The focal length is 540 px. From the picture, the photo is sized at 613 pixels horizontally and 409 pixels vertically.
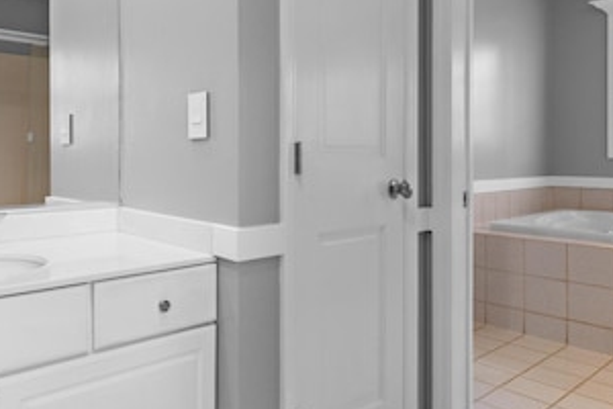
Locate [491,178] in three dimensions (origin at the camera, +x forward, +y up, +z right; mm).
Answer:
(4278, 204, 1253)

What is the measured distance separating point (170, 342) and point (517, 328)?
109 inches

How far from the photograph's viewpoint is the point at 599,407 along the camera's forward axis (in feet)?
8.81

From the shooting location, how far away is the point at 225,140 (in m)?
1.45

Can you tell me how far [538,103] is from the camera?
4842 mm

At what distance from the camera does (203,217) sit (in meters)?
1.52

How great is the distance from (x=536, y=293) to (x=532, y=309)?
103mm

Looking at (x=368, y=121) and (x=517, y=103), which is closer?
(x=368, y=121)

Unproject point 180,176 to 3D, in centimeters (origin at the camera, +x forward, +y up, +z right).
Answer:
(158, 8, -39)

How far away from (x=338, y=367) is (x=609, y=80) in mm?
3928

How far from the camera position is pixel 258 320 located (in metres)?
1.54

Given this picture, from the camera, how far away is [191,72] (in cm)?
152

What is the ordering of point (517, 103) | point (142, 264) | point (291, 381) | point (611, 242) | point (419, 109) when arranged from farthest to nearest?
point (517, 103) → point (611, 242) → point (419, 109) → point (291, 381) → point (142, 264)

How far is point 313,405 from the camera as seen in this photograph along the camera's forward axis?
173cm

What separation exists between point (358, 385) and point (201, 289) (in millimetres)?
714

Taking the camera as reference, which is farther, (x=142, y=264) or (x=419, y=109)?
(x=419, y=109)

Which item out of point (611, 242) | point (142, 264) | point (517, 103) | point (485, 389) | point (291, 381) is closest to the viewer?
point (142, 264)

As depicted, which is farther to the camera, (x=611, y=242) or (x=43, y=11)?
(x=611, y=242)

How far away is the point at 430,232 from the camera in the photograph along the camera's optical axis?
7.13 ft

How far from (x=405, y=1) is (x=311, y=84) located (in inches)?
24.0

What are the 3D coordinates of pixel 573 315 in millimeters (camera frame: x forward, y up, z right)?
(3463, -599, 1403)

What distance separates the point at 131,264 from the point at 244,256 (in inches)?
11.8

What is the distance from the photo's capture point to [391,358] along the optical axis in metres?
2.03
